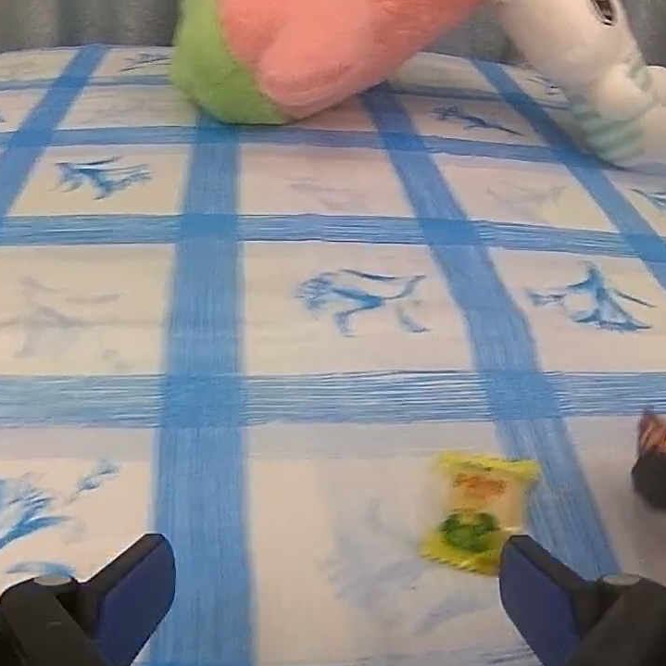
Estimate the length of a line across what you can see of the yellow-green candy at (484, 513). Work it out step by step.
Actual size ≈ 2.6 cm
Opposite edges: (442, 506), (525, 521)
Size in the image = √((525 − 442)² + (521 − 506)²) = 84 px
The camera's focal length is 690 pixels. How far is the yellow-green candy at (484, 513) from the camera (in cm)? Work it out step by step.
Depth = focal length × actual size / size in the image = 690 × 2.6 / 84 = 21.4 cm
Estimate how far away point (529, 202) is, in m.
0.36
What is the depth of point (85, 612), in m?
0.10
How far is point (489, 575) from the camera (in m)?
0.19
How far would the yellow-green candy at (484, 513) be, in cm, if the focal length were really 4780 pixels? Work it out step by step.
Depth = focal length × actual size / size in the image = 4780 × 2.6 / 84 = 148.0 cm
